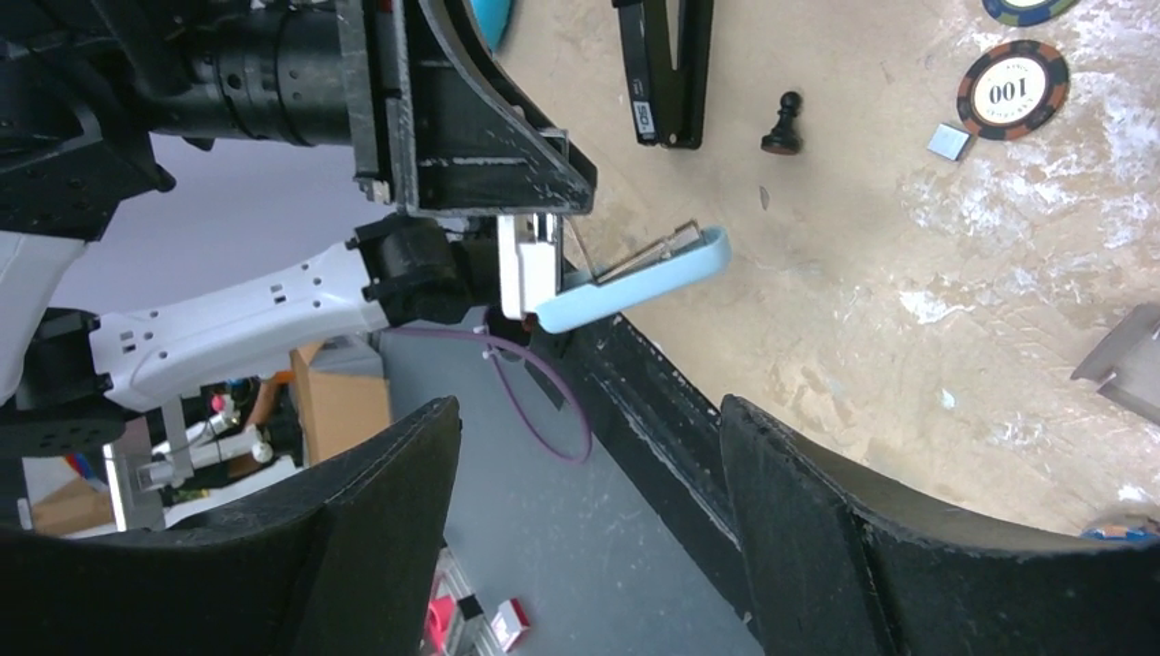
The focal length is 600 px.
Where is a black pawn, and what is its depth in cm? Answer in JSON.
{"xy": [779, 142], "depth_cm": 32.3}
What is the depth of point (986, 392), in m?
0.279
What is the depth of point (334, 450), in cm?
85.3
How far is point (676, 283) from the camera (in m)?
0.290
